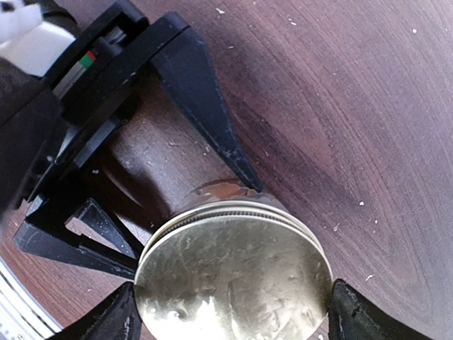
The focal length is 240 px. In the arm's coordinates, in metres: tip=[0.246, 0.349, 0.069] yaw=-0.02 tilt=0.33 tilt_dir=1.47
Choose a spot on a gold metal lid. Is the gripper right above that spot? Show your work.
Gold metal lid: at (238, 274)
Going straight down, the gripper lands at: (233, 297)
Offset right in the image ≈ 0.002 m
Offset up in the image ≈ 0.017 m
Image right, in the arm's axes = (cos(yaw), sin(yaw)) = (cos(-0.02), sin(-0.02)) = (1.000, -0.020)
Image up, in the arm's axes = (-sin(yaw), cos(yaw)) = (0.020, 1.000)
Move = offset right × image right + offset up × image up = 0.002 × (1.000, -0.020) + 0.017 × (0.020, 1.000) = (0.002, 0.017) m
New position = tip + move = (0.246, 0.349) + (0.002, 0.017) = (0.248, 0.366) m
Distance to move = √(0.002² + 0.017²) = 0.017 m
Lined up (within 0.02 m)? 0.017 < 0.02, so yes
